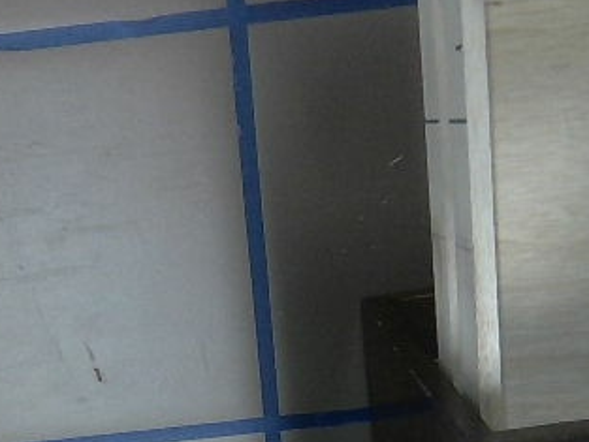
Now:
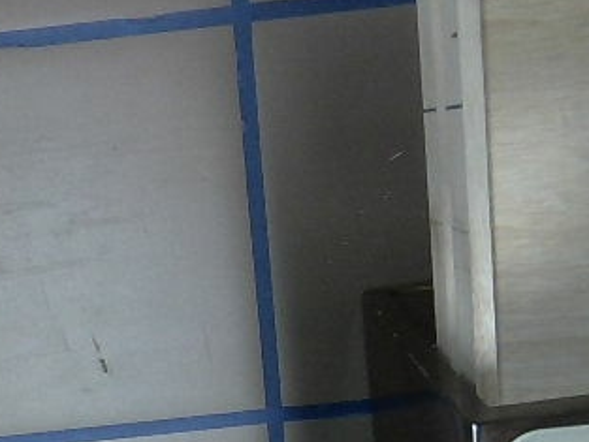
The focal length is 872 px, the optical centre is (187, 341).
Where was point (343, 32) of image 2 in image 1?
[342, 35]
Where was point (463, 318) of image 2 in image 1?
[467, 337]
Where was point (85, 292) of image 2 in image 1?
[79, 300]
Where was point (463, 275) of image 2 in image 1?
[466, 292]
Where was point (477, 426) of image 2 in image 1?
out of view
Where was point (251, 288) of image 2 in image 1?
[248, 296]
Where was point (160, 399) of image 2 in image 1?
[156, 408]
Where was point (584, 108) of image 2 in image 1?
out of view
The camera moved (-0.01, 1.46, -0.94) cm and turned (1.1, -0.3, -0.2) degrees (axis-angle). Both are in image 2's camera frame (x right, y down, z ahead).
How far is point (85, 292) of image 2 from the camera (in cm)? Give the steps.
Match in image 1: (79, 300)
Lens distortion: small
Corrected for the turn = (79, 300) rotated by (-1.1, 0.3, 0.2) degrees = (84, 316)
Disparity in y = 316 - 292 = 24 px
Pixels from centre = 316 - 341 = -25 px
Depth = (focal length * move down - pixels from centre * move ahead) / disparity = (872 * 1.46 - (-25) * (-0.94)) / 24 = (1273.12 - 23.5) / 24 = 1249.62 / 24 = 52.1 cm
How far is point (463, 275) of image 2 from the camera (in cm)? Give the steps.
Match in image 1: (466, 292)
Lens distortion: small
Corrected for the turn = (466, 292) rotated by (-1.1, 0.3, 0.2) degrees = (471, 310)
Disparity in y = 310 - 275 = 35 px
Pixels from centre = 310 - 341 = -31 px
Depth = (focal length * move down - pixels from centre * move ahead) / disparity = (872 * 1.46 - (-31) * (-0.94)) / 35 = (1273.12 - 29.14) / 35 = 1243.98 / 35 = 35.5 cm
